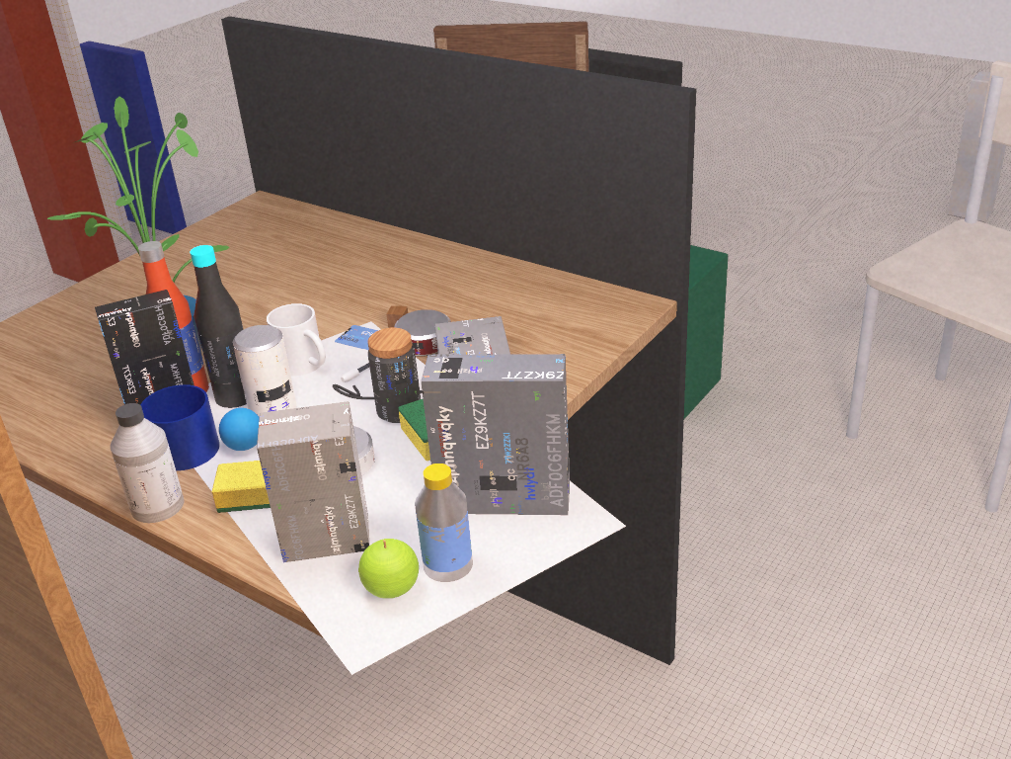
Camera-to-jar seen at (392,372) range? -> 1.42 m
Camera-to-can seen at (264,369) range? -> 1.44 m
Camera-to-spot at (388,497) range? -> 1.34 m
